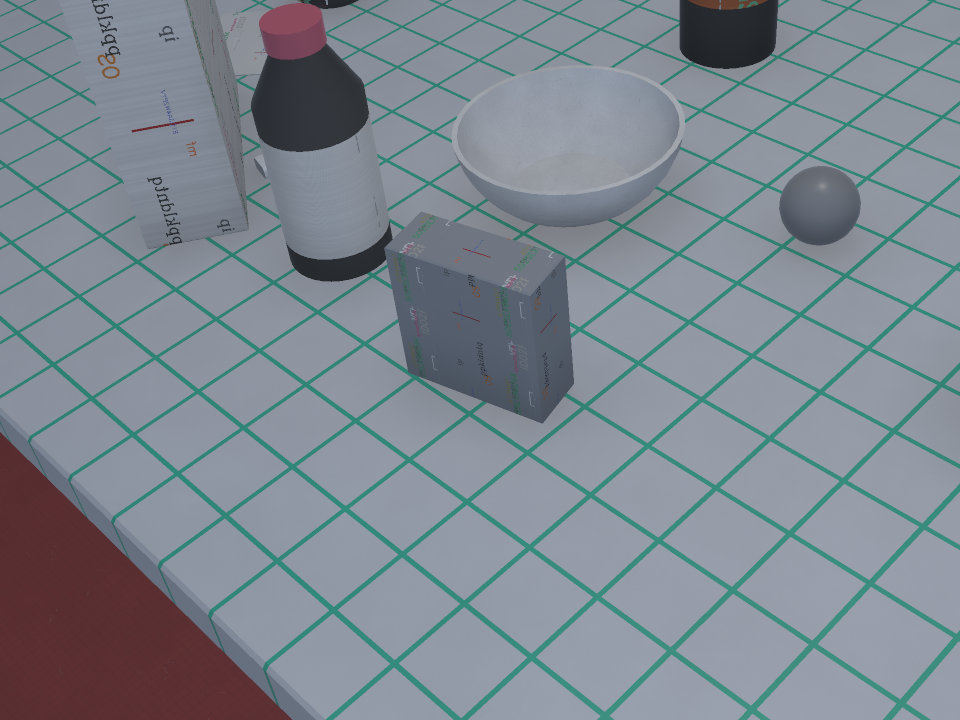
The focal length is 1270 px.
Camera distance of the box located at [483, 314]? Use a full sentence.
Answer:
The box located at [483, 314] lies at roughly 549 millimetres from the camera.
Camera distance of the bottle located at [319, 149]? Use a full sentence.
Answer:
The bottle located at [319, 149] lies at roughly 612 millimetres from the camera.
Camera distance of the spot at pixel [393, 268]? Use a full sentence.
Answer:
The spot at pixel [393, 268] lies at roughly 564 millimetres from the camera.
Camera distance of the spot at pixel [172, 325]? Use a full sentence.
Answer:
The spot at pixel [172, 325] lies at roughly 655 millimetres from the camera.
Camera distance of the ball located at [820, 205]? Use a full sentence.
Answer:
The ball located at [820, 205] lies at roughly 621 millimetres from the camera.
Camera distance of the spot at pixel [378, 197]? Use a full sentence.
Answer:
The spot at pixel [378, 197] lies at roughly 654 millimetres from the camera.
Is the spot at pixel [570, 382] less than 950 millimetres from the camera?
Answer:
Yep
